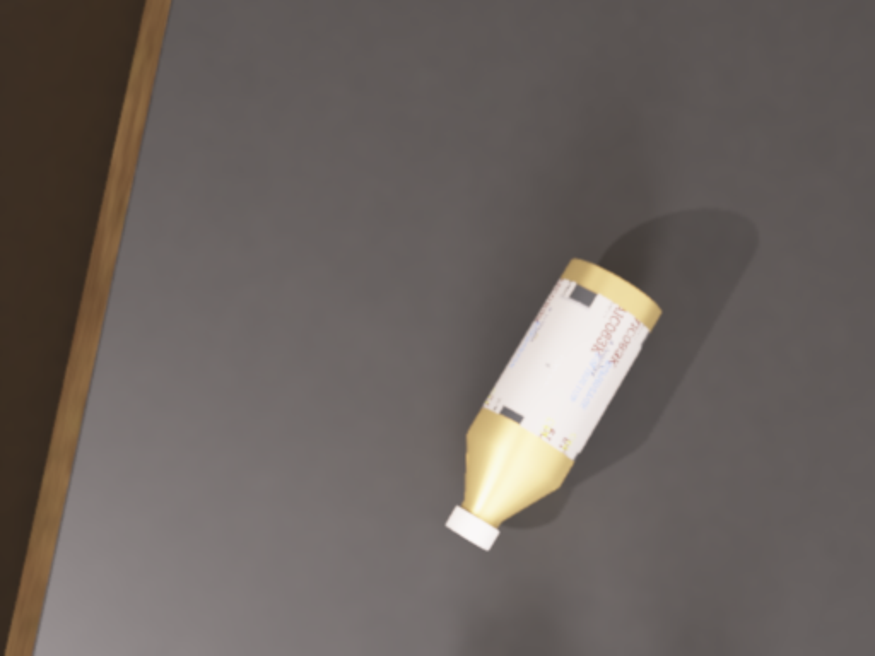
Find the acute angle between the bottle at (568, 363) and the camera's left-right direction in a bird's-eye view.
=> 59°.
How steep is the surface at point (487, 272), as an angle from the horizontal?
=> 0°.
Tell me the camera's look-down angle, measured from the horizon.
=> 83°.
